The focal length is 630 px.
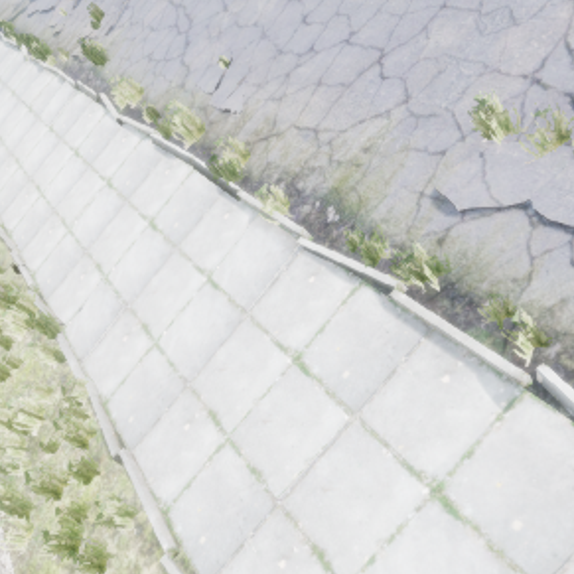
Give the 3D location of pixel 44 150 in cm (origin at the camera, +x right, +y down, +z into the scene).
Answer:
(-492, -266, 1323)

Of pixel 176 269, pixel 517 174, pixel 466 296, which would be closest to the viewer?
pixel 466 296

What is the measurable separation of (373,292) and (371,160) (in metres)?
1.72

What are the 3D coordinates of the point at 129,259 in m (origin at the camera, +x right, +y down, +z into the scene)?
(-2.21, -0.33, 8.94)

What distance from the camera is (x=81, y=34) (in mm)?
15298

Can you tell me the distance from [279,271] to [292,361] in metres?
1.19

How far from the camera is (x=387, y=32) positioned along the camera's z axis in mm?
8016

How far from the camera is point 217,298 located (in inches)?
286

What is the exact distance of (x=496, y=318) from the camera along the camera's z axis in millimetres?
4820

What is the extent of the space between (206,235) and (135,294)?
4.15 ft

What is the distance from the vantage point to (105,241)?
31.6ft

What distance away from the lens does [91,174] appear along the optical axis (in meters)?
11.2

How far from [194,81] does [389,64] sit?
13.2ft

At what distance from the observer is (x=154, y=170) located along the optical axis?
9.84 m

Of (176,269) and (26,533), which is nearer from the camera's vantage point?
(26,533)

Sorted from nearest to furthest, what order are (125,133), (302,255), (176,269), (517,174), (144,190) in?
(517,174)
(302,255)
(176,269)
(144,190)
(125,133)

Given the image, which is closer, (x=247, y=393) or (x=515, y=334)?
(x=515, y=334)

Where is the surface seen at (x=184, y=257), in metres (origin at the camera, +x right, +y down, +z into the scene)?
(-1.31, -0.33, 8.12)

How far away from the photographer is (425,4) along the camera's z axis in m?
7.85

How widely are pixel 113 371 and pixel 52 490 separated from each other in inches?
62.2

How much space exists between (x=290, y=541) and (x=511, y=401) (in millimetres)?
2084

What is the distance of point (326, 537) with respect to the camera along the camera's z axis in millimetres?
4805
